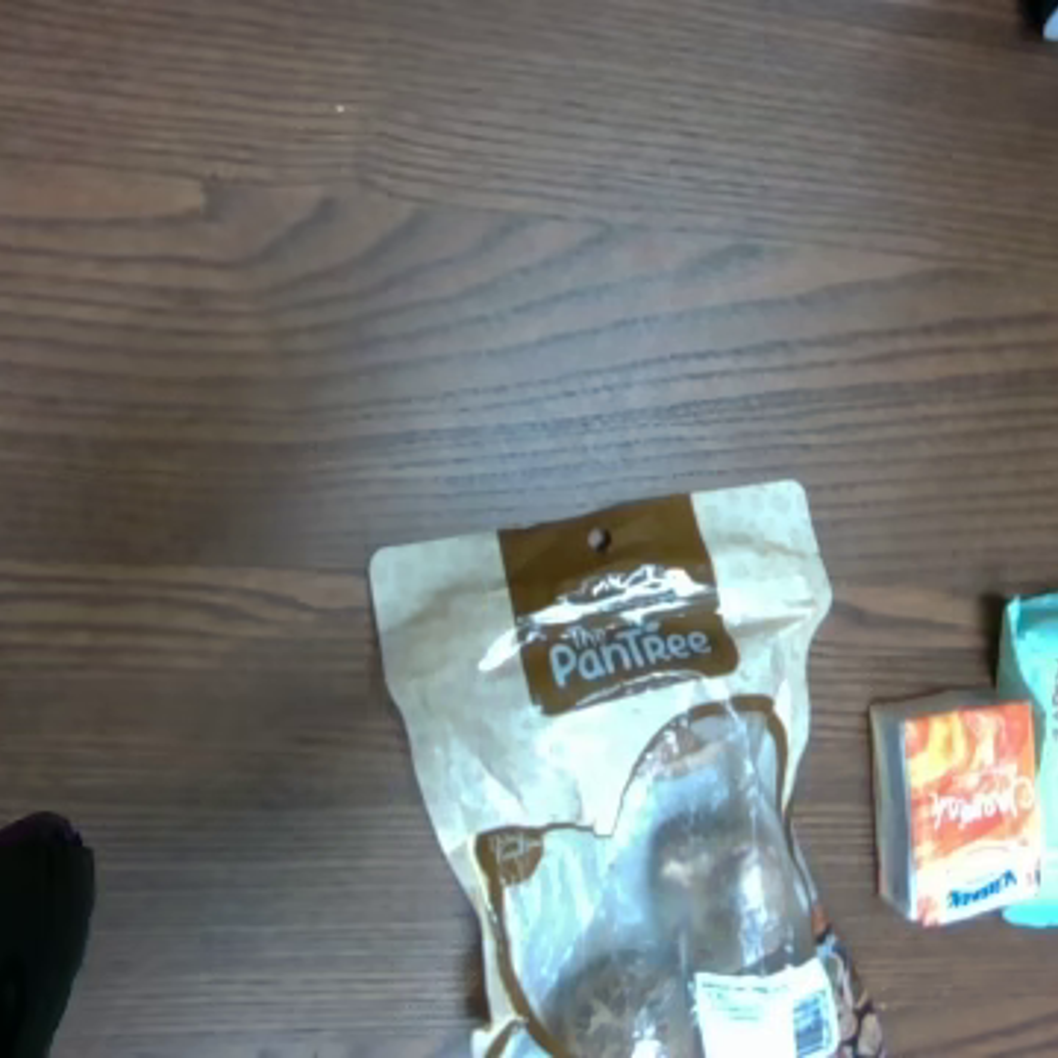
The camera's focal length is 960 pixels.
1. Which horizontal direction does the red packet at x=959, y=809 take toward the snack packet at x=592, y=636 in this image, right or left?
left
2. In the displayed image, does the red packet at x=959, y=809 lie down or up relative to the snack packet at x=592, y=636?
down
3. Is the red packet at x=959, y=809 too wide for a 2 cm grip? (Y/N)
Y
